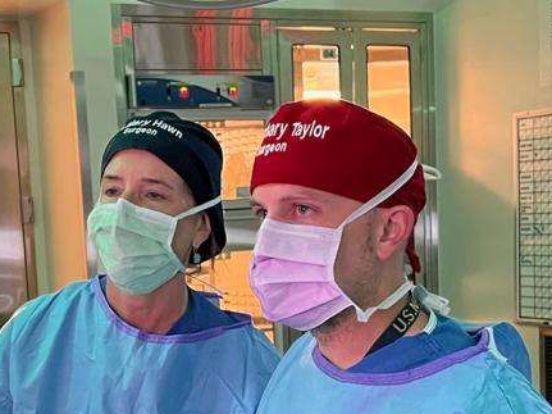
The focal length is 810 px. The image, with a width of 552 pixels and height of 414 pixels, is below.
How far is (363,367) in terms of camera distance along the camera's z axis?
4.23 ft

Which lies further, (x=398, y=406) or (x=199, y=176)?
(x=199, y=176)

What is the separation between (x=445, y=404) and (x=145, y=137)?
2.57ft

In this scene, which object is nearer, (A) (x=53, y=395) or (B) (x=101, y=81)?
(A) (x=53, y=395)

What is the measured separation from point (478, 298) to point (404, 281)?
243 cm

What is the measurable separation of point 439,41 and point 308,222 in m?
2.68

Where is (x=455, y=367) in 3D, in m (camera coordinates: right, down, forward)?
(0.26, 0.23, 1.19)

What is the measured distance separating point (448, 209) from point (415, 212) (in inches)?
99.3

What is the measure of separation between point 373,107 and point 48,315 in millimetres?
2425

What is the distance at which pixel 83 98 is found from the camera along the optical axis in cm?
304

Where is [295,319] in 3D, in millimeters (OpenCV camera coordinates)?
(31, 188, 1367)

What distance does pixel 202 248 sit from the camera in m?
1.72

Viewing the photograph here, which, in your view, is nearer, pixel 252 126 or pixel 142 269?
pixel 142 269

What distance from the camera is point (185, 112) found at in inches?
128

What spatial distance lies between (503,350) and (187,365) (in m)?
0.59

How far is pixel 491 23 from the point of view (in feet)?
11.5

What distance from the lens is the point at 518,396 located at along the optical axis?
3.69 ft

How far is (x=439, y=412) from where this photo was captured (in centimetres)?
115

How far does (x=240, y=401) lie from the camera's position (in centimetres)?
156

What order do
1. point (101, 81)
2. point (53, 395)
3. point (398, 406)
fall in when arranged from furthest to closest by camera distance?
point (101, 81) > point (53, 395) > point (398, 406)

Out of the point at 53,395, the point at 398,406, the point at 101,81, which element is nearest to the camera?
the point at 398,406

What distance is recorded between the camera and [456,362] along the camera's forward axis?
3.91 feet

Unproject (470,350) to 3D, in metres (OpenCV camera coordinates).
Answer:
(0.28, 0.21, 1.19)
